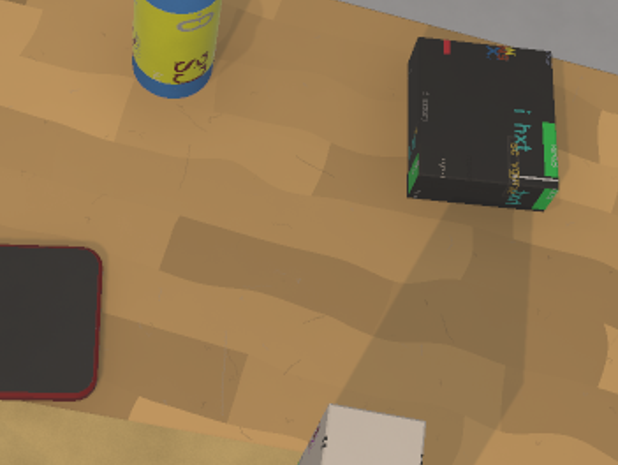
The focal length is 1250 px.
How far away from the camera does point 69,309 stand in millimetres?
598

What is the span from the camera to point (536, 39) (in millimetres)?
1780

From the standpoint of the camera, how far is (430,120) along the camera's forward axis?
0.648 meters

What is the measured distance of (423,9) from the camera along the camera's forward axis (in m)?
1.774

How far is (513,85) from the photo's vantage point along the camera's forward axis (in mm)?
664
